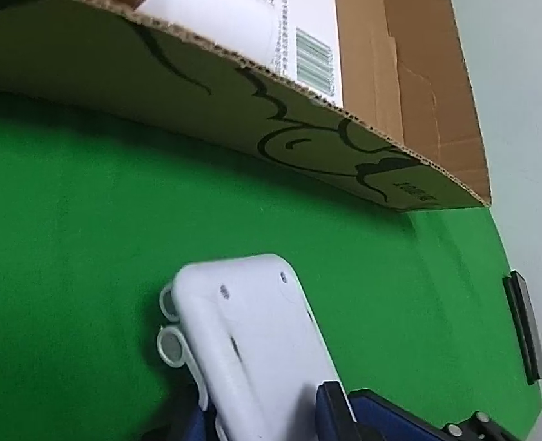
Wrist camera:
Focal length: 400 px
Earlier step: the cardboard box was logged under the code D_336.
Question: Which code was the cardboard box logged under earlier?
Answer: The cardboard box was logged under the code D_336.

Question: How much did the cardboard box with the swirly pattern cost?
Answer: I can't tell the box's price from a photo.

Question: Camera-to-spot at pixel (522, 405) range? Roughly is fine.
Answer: 40 cm

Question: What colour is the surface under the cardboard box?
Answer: Green.

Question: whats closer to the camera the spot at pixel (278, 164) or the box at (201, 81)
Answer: The box at (201, 81)

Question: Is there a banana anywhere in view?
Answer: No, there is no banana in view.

